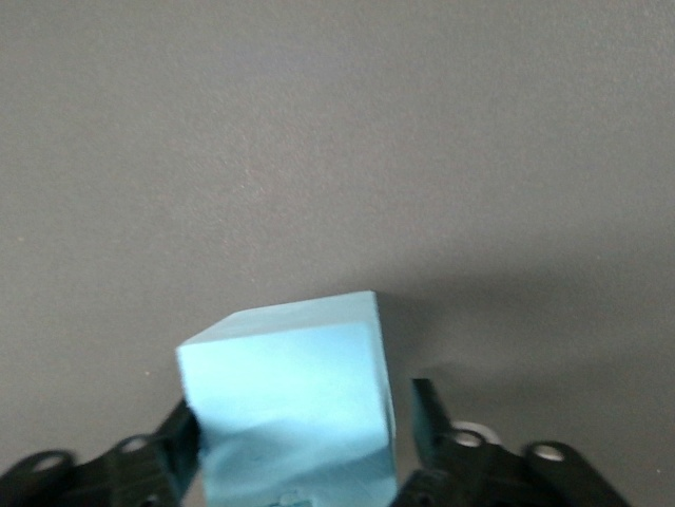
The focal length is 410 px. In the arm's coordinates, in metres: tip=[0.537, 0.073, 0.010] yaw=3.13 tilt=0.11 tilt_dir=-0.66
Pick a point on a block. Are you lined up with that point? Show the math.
Block: at (291, 401)
Spot straight below the gripper: (315, 412)
Gap right in the image ≈ 0.001 m
Gap up in the image ≈ 0.021 m
Image right, in the arm's axes = (cos(yaw), sin(yaw)) = (cos(3.13), sin(3.13)) = (-1.000, 0.012)
Image up, in the arm's axes = (-sin(yaw), cos(yaw)) = (-0.012, -1.000)
Move = gap right × image right + gap up × image up = 0.001 × (-1.000, 0.012) + 0.021 × (-0.012, -1.000) = (-0.001, -0.021) m
New position = tip + move = (0.537, 0.073) + (-0.001, -0.021) = (0.536, 0.052) m
Distance to move = √((-0.001)² + (-0.021)²) = 0.021 m
Lined up (within 0.02 m)? 0.021 ≥ 0.02, so no
